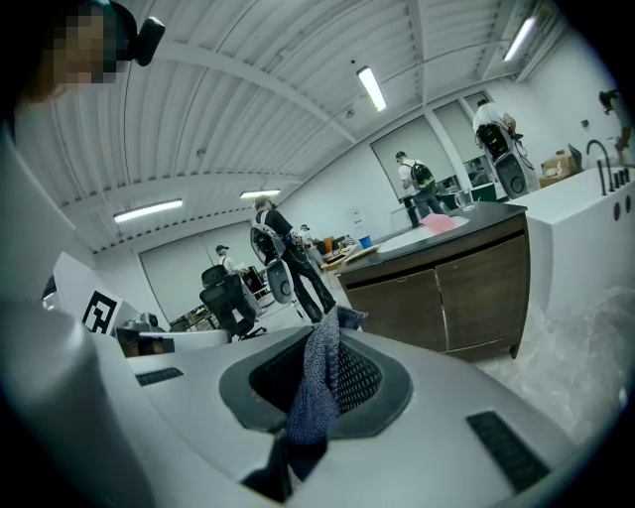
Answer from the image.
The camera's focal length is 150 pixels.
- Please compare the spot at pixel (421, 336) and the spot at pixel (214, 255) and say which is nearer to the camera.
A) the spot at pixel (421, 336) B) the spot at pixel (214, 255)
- A) the spot at pixel (421, 336)
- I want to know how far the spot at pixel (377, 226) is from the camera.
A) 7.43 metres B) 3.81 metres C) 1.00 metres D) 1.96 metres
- B) 3.81 metres
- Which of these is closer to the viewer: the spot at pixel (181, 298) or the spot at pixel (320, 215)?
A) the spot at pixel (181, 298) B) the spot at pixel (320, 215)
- A) the spot at pixel (181, 298)
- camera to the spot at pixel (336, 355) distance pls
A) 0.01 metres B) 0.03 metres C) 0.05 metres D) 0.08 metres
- D) 0.08 metres
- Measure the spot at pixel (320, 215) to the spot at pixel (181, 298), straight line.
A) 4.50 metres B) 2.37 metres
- A) 4.50 metres
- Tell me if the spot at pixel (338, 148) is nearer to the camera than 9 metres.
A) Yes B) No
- A) Yes
